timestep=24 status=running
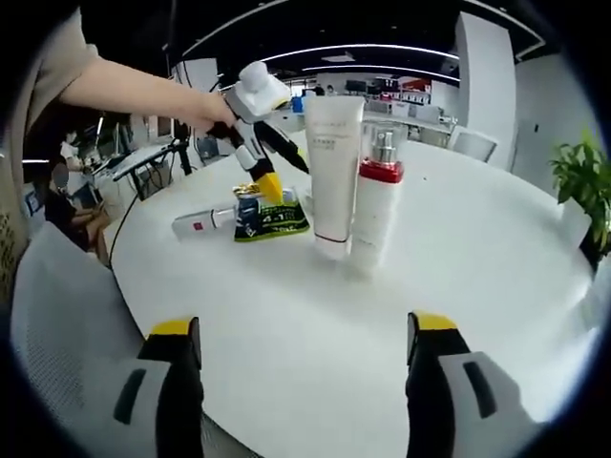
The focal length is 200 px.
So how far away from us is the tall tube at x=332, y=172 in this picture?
188 millimetres
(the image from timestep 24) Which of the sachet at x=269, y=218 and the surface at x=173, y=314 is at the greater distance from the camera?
the sachet at x=269, y=218
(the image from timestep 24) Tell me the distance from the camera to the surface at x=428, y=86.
4022 millimetres
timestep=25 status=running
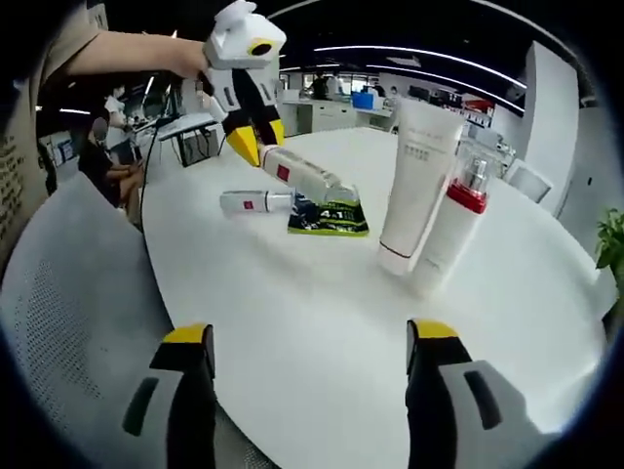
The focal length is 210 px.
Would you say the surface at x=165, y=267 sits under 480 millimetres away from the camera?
yes
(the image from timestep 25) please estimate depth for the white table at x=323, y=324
182 millimetres
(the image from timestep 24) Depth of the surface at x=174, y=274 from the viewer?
242 millimetres
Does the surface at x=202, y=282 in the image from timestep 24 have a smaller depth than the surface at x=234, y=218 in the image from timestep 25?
yes
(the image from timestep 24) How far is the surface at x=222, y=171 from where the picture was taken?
591 millimetres
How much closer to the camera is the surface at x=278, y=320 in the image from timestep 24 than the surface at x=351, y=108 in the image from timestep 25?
2097 millimetres
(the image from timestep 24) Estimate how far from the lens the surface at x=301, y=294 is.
213 millimetres
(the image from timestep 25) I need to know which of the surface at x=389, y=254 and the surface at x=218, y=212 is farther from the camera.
the surface at x=218, y=212
